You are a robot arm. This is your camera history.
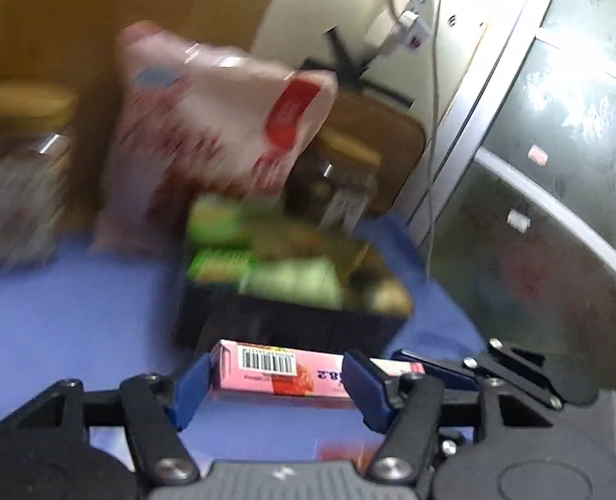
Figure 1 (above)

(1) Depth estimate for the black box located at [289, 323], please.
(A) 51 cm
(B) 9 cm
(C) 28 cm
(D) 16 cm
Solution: (C) 28 cm
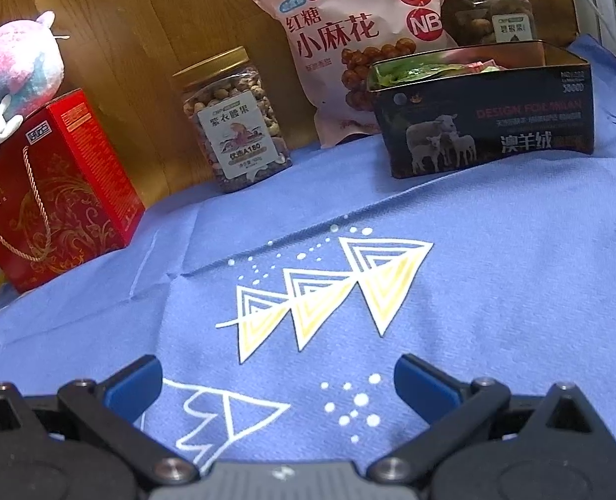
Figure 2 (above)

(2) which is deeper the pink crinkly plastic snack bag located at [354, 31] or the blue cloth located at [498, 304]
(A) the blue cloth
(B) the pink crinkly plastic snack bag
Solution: (B) the pink crinkly plastic snack bag
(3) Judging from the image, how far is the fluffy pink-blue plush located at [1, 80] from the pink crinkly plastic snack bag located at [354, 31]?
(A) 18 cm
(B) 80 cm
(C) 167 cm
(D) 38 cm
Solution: (D) 38 cm
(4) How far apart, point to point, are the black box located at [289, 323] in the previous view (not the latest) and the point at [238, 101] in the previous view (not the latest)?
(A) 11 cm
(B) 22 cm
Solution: (B) 22 cm
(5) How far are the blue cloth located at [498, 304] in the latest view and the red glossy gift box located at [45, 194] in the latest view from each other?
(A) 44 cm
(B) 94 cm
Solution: (A) 44 cm
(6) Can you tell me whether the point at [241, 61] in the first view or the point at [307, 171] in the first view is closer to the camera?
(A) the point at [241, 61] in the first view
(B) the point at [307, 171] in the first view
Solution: (A) the point at [241, 61] in the first view
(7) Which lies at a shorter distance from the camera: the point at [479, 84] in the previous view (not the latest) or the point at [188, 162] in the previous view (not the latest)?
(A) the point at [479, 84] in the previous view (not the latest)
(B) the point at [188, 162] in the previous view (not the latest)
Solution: (B) the point at [188, 162] in the previous view (not the latest)
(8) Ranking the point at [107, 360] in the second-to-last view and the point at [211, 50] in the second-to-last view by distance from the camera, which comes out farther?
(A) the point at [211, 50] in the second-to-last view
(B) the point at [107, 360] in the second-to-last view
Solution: (A) the point at [211, 50] in the second-to-last view
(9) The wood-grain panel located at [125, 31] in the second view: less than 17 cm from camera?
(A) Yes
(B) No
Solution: (B) No
